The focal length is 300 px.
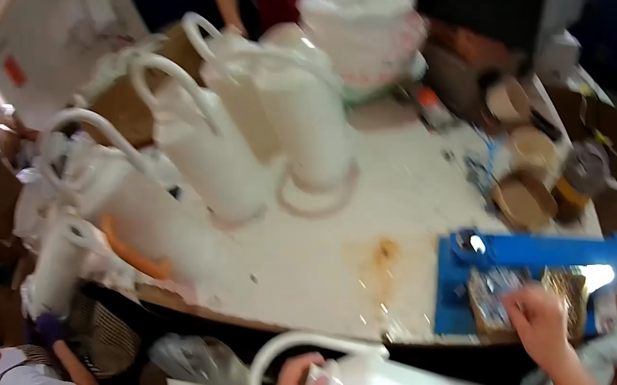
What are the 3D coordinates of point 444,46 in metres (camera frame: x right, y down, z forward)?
(0.327, -0.388, 0.634)

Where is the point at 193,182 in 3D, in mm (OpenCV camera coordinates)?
(-268, -28, 648)

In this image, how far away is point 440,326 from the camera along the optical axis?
44.4 cm

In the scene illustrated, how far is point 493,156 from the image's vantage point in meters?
0.629

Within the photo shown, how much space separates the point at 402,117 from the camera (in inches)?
30.36

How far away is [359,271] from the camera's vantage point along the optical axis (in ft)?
1.849

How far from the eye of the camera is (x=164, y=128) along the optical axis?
54.3cm

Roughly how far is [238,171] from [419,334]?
0.509 m

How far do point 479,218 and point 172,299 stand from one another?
0.753 meters

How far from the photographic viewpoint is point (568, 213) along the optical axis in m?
0.476

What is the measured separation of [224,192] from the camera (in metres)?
0.680

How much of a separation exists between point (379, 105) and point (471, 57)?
0.313 m

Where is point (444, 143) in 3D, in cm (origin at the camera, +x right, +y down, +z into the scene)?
(34.0, -13.1, 68.6)

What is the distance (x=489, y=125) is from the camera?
0.653 meters

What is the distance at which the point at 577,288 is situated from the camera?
356 millimetres

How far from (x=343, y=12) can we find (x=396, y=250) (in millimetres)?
519

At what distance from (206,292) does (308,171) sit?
0.382 m
